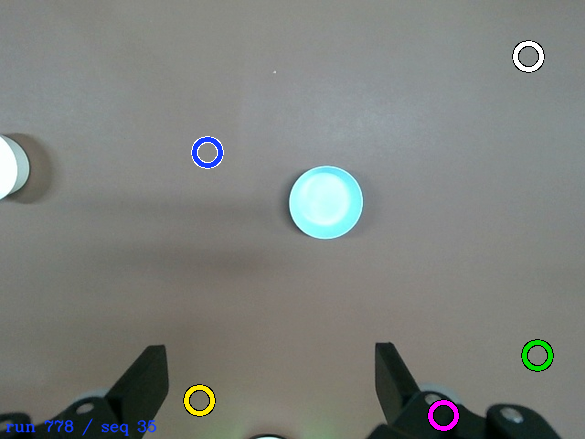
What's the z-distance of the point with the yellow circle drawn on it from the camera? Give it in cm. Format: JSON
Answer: {"estimate_cm": 68.8}
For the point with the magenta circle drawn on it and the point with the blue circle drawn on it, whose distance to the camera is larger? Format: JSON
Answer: {"estimate": "point with the blue circle drawn on it"}
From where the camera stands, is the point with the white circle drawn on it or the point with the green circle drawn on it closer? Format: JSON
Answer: {"estimate": "point with the white circle drawn on it"}
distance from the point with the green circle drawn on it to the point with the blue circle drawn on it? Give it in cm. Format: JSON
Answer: {"estimate_cm": 72.5}
